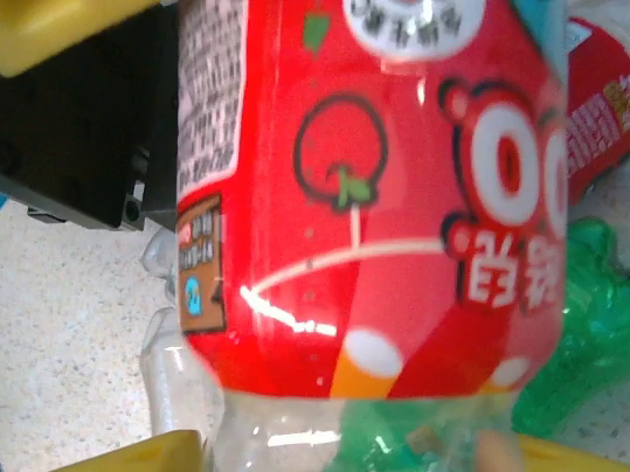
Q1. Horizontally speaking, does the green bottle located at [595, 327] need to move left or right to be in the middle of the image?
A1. Left

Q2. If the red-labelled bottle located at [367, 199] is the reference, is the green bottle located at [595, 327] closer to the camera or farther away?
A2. Farther

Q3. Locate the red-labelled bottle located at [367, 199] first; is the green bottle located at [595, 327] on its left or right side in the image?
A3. Right

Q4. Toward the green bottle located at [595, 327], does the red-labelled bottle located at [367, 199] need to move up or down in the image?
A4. Down

